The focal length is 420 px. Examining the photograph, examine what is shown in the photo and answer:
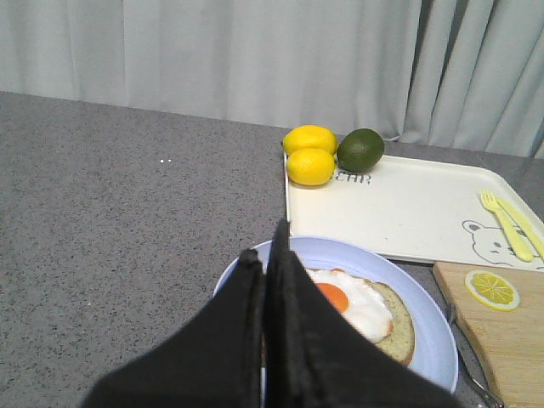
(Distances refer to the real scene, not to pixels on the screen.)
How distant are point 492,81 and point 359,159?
0.318m

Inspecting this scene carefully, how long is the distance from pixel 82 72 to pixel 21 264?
16.78 inches

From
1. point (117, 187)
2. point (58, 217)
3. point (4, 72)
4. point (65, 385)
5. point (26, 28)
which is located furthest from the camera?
point (4, 72)

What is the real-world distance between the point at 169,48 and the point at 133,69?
0.077 metres

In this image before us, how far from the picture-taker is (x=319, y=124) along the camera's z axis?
2.653ft

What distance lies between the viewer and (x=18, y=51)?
0.718m

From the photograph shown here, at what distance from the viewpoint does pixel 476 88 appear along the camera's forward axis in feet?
2.535

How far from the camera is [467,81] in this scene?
765 millimetres

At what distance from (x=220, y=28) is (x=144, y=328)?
505mm

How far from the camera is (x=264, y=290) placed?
0.104 metres

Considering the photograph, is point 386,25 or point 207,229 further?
point 386,25

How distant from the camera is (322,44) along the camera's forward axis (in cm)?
71.8

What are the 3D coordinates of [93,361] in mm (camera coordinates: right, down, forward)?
(-150, 147, 351)

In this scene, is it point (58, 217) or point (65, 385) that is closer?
point (65, 385)

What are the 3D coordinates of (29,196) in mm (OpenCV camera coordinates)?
(-302, 14, 521)

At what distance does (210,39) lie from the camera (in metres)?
0.709

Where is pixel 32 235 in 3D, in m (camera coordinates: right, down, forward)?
(-0.265, 0.055, 0.465)

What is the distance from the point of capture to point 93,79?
2.450 feet

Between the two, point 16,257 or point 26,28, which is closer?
point 16,257

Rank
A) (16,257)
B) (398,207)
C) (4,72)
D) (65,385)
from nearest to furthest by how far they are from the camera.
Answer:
(65,385)
(16,257)
(398,207)
(4,72)

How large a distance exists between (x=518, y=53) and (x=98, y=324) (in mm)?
770

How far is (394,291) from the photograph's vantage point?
17.07 inches

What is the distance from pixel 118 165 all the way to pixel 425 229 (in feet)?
1.459
